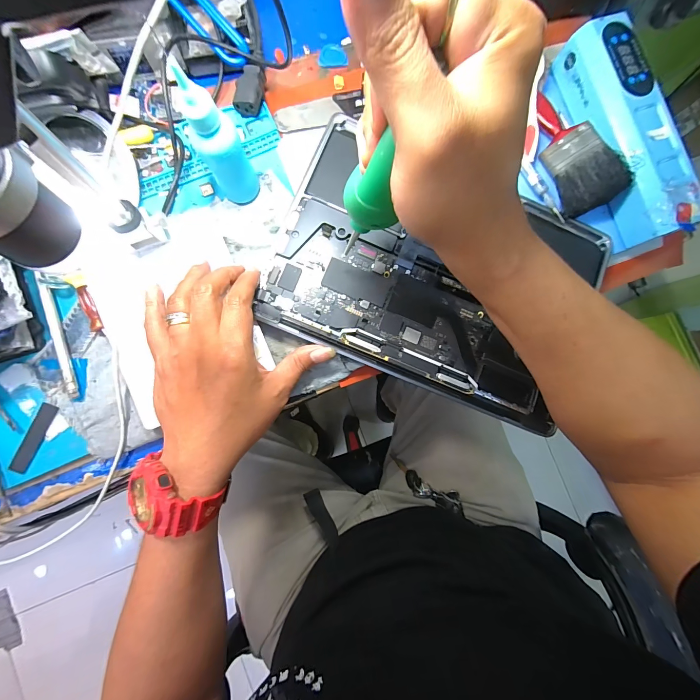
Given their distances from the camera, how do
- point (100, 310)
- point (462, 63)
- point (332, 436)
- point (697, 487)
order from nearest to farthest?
1. point (462, 63)
2. point (697, 487)
3. point (100, 310)
4. point (332, 436)

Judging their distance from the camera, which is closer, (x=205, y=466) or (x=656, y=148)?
(x=205, y=466)

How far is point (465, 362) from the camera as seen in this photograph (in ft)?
0.936

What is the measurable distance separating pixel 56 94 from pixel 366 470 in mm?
623

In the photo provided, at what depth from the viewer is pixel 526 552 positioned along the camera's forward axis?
411mm

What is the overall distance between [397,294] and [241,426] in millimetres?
171

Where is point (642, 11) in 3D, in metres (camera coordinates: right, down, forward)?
(0.421, -0.487, 0.453)

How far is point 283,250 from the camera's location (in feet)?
0.916

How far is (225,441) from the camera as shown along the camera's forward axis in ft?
0.766

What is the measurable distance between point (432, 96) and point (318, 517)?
466 mm

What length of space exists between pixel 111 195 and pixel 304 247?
0.575 feet

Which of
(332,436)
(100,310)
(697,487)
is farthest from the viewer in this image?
(332,436)

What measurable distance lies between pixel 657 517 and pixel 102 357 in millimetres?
451

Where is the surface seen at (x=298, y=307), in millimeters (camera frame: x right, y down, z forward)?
(-45, -37, 275)

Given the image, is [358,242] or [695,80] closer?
[358,242]

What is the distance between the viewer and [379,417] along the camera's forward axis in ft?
3.422

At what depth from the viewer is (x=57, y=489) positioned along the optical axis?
0.909ft

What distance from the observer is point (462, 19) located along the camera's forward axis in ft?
0.365

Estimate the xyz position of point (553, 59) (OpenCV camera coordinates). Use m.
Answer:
(0.211, -0.302, 0.327)

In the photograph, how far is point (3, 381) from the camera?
0.271 m

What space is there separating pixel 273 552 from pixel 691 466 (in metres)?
0.476

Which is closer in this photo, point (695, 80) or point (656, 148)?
point (656, 148)

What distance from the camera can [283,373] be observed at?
265mm
